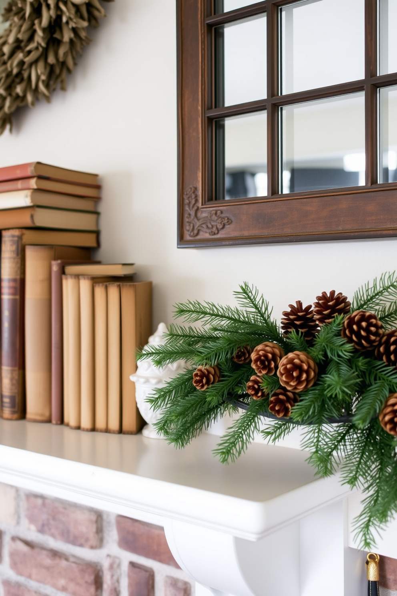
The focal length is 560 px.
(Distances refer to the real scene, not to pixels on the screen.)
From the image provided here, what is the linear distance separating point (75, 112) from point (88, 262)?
30 cm

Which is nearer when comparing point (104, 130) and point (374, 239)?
point (374, 239)

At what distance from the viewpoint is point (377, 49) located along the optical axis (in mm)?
683

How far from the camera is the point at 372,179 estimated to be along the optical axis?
675 mm

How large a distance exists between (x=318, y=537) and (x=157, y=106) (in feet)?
2.24

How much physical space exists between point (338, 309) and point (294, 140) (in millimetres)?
269

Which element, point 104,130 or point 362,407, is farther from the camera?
point 104,130

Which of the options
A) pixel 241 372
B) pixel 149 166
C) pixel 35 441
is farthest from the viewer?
pixel 149 166

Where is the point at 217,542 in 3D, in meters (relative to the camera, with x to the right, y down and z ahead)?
(0.02, 0.28, 0.64)

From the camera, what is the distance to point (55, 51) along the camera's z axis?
0.99 metres

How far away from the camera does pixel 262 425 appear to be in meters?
0.78

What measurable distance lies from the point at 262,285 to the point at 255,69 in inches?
12.2

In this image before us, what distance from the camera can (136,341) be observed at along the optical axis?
81 centimetres

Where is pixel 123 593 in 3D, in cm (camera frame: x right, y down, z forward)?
(-13, 50, 94)

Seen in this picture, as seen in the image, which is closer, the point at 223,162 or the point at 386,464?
the point at 386,464

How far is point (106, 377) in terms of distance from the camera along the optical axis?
2.69 feet

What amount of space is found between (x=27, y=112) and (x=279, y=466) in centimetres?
83

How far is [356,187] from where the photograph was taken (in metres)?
0.68

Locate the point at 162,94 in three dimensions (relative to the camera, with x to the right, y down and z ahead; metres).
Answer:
(-0.06, -0.33, 0.90)

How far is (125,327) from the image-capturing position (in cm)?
81

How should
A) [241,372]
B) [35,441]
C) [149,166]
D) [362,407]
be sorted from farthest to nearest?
[149,166] > [35,441] > [241,372] > [362,407]

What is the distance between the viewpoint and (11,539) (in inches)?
42.8

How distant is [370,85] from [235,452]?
0.48m
